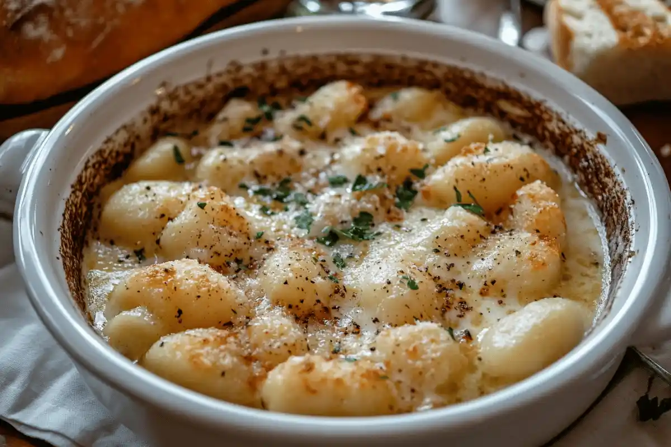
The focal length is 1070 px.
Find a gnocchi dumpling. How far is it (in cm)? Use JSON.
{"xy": [174, 298], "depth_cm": 27.5}
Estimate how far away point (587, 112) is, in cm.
31.9
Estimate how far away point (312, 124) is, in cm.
34.3
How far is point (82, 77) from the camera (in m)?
0.358
